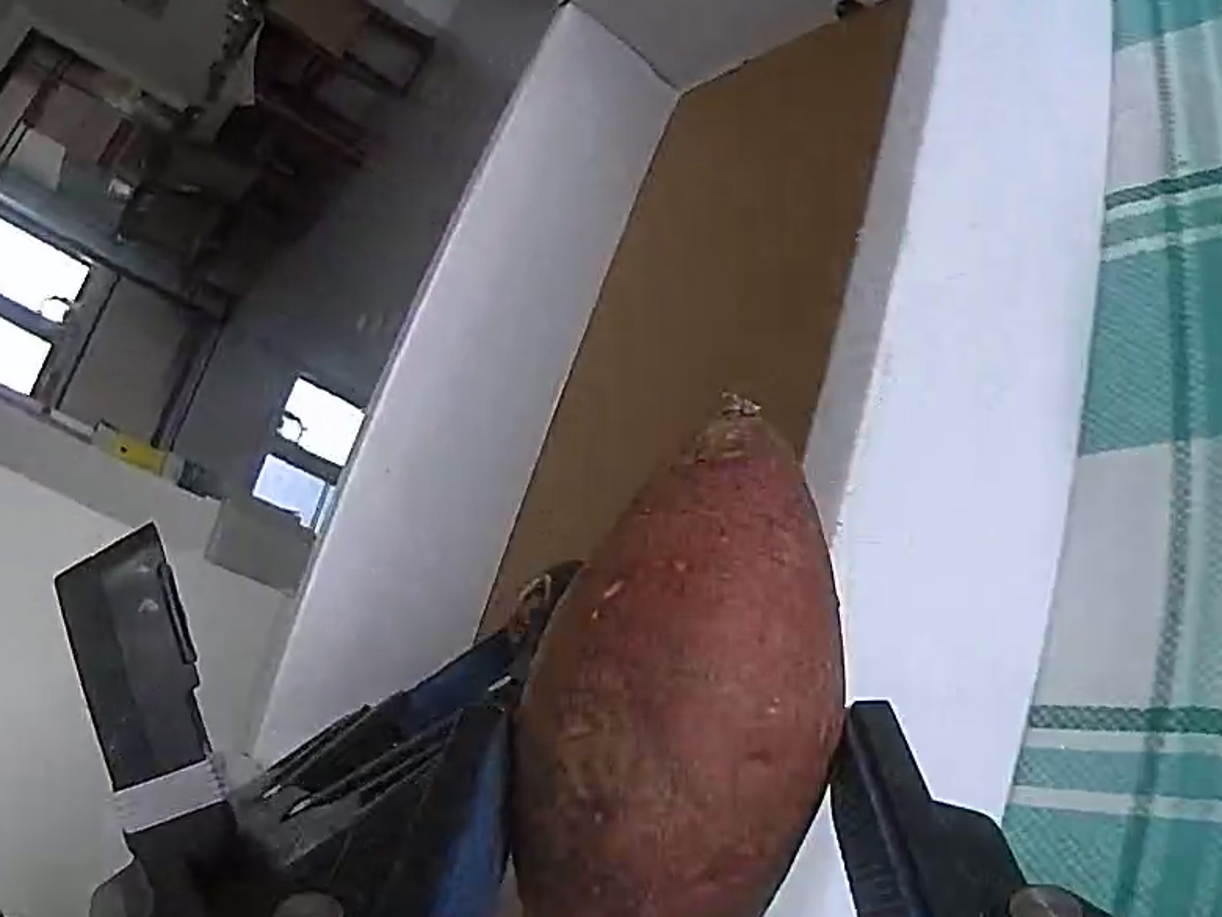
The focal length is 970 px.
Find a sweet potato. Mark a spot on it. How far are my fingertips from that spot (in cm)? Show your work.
Where the fingertips would meet: at (678, 747), depth ≈ 12.9 cm
Sweet potato: at (685, 695), depth ≈ 10.6 cm
Ahead = object depth - fingertip depth = 10.6 - 12.9 = -2.3 cm
Right of the fingertips ≈ 0.1 cm
Down from the fingertips ≈ -1.3 cm
Distance = √(ahead² + right² + down²) = √((-2.3)² + 0.1² + (-1.3)²) = 2.6 cm
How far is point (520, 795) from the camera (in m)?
0.108
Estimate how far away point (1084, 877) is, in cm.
21.8
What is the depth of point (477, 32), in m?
3.606
